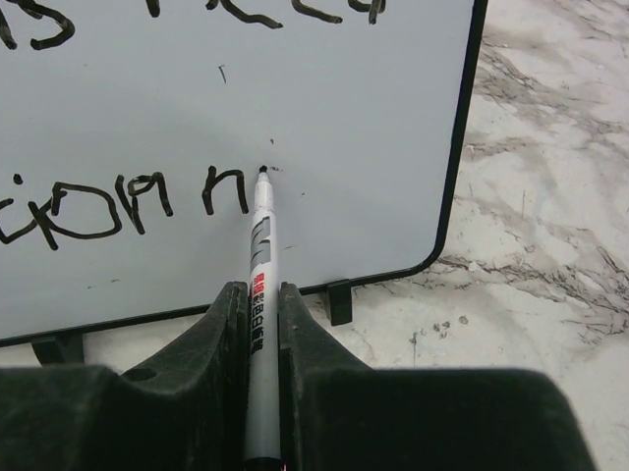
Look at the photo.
<question>how far away is pixel x=578, y=279 from the camera in this shot</question>
<answer>Around 298 millimetres</answer>
<question>Pixel x=147, y=36 — depth?</question>
<answer>Around 153 millimetres</answer>
<question>Pick the farther one: pixel x=333, y=36 or pixel x=451, y=349.</question>
<answer>Pixel x=451, y=349</answer>
<question>Camera distance of pixel x=171, y=225?</question>
<answer>Around 201 millimetres</answer>
<question>I'm wondering how far pixel x=451, y=349 is from pixel x=578, y=279.</question>
<answer>Around 105 millimetres</answer>
<question>Assess if pixel x=198, y=349 is at a larger distance from the camera than pixel x=542, y=161.</question>
<answer>Nope</answer>
<question>what is distance between pixel x=333, y=36 and pixel x=171, y=225</question>
<answer>Around 111 millimetres</answer>
